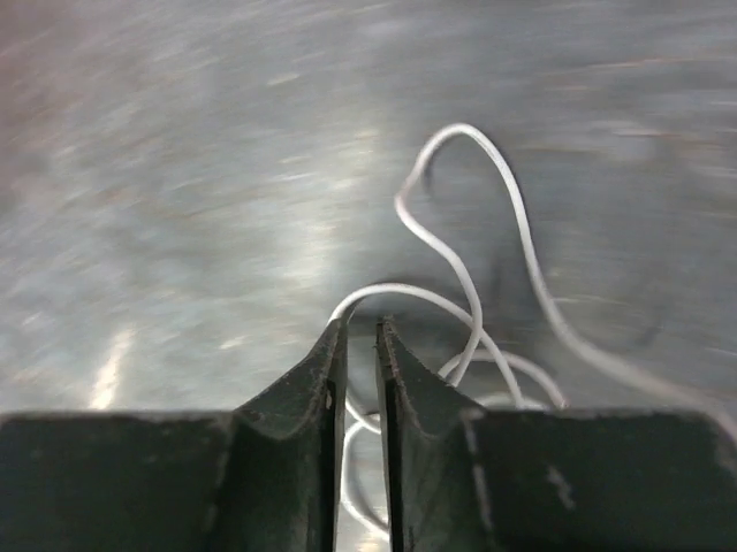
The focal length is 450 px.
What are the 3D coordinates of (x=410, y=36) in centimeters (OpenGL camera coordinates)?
(1.3, 7.3, -13.5)

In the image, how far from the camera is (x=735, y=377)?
12.8 cm

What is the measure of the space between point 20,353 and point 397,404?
0.204 m

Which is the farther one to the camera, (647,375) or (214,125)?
(214,125)

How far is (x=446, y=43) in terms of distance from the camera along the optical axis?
13.2cm

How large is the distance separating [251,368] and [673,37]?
167 mm

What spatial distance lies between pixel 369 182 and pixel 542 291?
6.4 centimetres

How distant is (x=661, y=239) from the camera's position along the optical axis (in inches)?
4.98

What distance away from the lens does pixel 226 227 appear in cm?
16.3

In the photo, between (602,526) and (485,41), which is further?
(485,41)

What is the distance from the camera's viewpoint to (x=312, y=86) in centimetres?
14.6

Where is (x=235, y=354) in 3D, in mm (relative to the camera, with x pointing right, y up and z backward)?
(-50, -30, -172)

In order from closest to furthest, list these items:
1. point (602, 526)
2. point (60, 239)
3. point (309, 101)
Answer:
point (602, 526), point (309, 101), point (60, 239)

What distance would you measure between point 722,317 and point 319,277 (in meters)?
0.122

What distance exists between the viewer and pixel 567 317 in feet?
0.450

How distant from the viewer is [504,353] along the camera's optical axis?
144 millimetres

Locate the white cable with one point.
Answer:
(464,127)

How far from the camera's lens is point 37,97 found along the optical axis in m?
0.176
